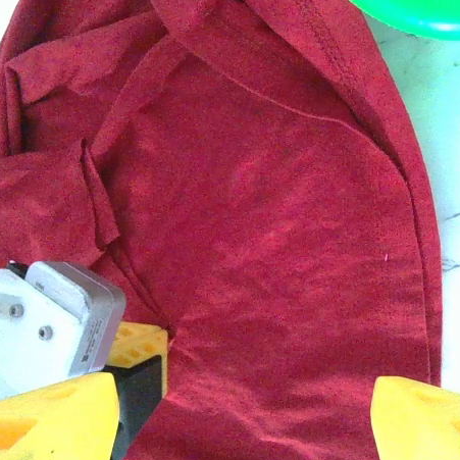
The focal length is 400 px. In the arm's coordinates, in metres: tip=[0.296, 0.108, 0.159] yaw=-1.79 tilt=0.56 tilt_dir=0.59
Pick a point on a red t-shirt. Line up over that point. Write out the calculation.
Red t-shirt: pixel (273, 216)
Going straight down, the gripper lands at: (353, 291)
Gap right in the image ≈ -0.047 m
Gap up in the image ≈ 0.043 m
Image right, in the arm's axes = (cos(yaw), sin(yaw)) = (cos(-1.79), sin(-1.79)) = (-0.217, -0.976)
Image up, in the arm's axes = (-sin(yaw), cos(yaw)) = (0.976, -0.217)
Move = gap right * image right + gap up * image up = -0.047 * (-0.217, -0.976) + 0.043 * (0.976, -0.217) = (0.052, 0.037) m
Target = tip + move = (0.296, 0.108) + (0.052, 0.037) = (0.348, 0.145) m
Distance to move = sqrt(0.052^2 + 0.037^2) = 0.064 m
Already lined up (within 0.02 m)? 0.064 >= 0.02, so no
